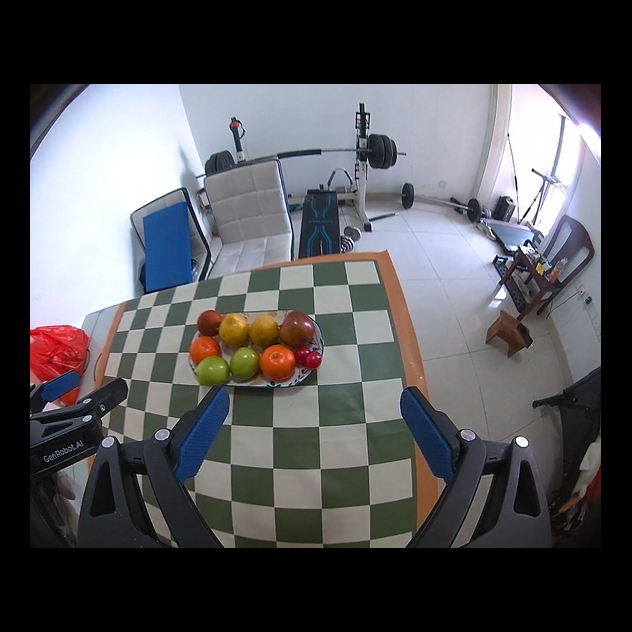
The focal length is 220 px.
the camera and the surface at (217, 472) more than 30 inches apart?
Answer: Nope
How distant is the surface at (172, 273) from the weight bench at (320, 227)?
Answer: Looks like 43.3 inches.
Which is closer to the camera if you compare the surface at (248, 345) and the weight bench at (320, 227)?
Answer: Going with the surface at (248, 345).
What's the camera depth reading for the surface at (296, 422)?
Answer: 14.2 inches from the camera.
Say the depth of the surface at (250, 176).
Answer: About 33.5 inches.
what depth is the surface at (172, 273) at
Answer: Maybe 37.0 inches.
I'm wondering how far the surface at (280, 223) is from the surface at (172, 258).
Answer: Close to 23.6 inches.
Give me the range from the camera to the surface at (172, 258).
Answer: Around 36.3 inches.
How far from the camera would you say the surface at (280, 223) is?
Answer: Depth: 41.7 inches.
